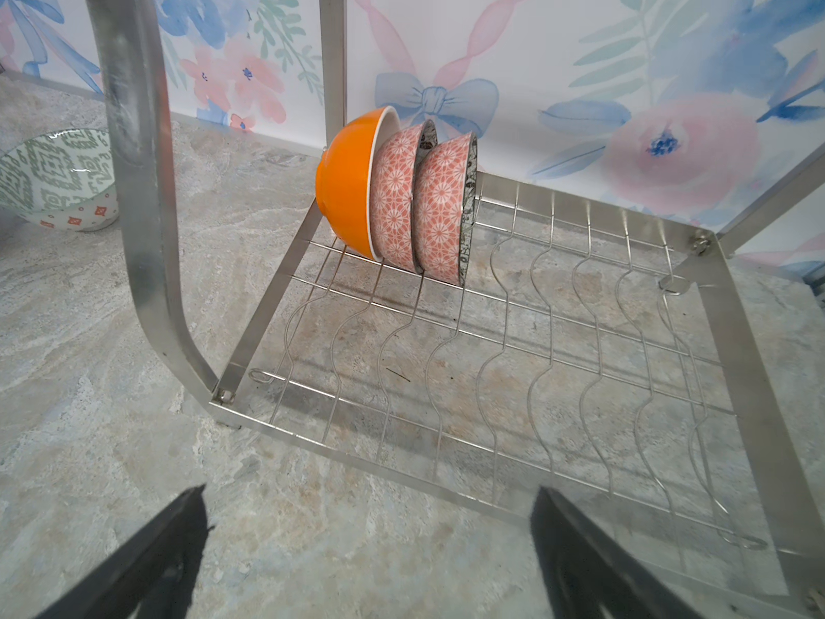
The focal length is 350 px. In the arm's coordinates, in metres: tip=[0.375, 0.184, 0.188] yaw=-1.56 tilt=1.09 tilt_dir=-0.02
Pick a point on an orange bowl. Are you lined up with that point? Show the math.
Orange bowl: pixel (349, 176)
Spot straight below the gripper: (349, 548)
Offset right in the picture: about -0.010 m
Offset up in the picture: about 0.210 m
Picture right, in the arm's axes = (cos(yaw), sin(yaw)) = (cos(-1.56), sin(-1.56)) = (0.011, -1.000)
Picture up, in the arm's axes = (-sin(yaw), cos(yaw)) = (1.000, 0.011)
Move = offset right * picture right + offset up * picture up = -0.010 * (0.011, -1.000) + 0.210 * (1.000, 0.011) = (0.210, 0.012) m
Target = tip + move = (0.375, 0.184) + (0.210, 0.012) = (0.585, 0.196) m
Distance to move = sqrt(0.210^2 + 0.012^2) = 0.210 m
Lined up (within 0.02 m)? 0.210 >= 0.02, so no
